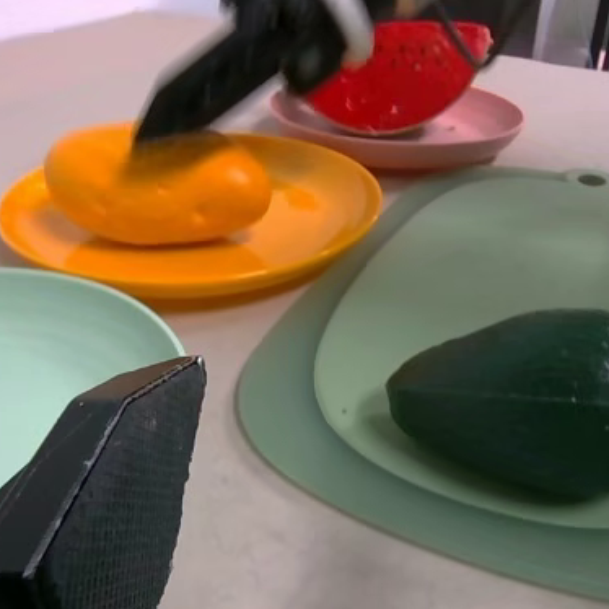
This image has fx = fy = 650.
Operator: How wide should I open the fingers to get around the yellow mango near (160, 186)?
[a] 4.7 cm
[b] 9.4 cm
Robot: [a]
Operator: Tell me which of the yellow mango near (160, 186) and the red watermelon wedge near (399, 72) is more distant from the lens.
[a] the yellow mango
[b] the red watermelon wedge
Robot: [b]
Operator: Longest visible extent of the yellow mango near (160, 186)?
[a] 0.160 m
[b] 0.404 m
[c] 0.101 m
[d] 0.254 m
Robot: [c]
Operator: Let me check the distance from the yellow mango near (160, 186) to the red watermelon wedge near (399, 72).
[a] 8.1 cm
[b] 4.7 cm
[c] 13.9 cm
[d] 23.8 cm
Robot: [d]
